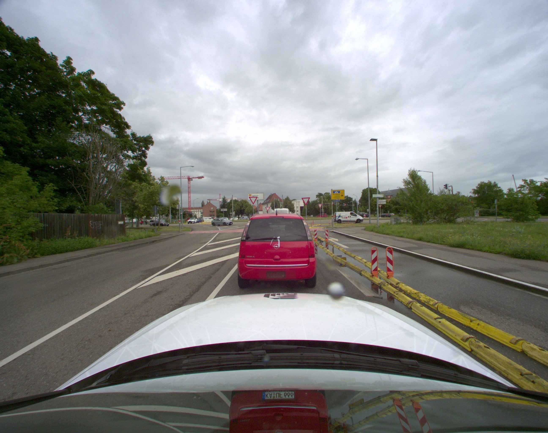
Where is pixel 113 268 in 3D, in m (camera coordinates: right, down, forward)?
(-5.43, 1.75, 6.79)

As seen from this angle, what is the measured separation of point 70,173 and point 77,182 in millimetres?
3844

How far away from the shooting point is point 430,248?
8372mm

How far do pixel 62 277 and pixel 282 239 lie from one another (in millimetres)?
6830

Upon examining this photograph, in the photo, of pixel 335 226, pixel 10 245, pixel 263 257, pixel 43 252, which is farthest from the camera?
pixel 335 226

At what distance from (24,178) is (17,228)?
368cm

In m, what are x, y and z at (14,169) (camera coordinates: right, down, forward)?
(-13.22, -2.27, 10.30)

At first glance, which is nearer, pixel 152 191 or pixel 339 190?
pixel 339 190

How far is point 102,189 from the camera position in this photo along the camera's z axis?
15.5 meters

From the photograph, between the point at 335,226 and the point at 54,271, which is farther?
the point at 335,226

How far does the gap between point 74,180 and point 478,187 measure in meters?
102

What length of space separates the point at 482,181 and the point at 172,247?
9958 cm

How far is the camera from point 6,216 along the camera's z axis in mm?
8148

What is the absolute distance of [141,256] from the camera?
361 inches

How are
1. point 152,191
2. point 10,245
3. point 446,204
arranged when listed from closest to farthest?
point 10,245 < point 446,204 < point 152,191

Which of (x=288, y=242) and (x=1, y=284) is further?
(x=1, y=284)

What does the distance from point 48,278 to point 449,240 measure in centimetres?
1430

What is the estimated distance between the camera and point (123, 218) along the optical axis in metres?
16.1

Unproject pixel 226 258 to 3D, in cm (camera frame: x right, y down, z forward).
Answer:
(-188, 157, 757)

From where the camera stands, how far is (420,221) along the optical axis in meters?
21.3

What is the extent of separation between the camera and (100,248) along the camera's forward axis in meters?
11.9

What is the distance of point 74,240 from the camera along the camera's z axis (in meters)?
11.3

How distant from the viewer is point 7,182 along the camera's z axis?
33.4 ft
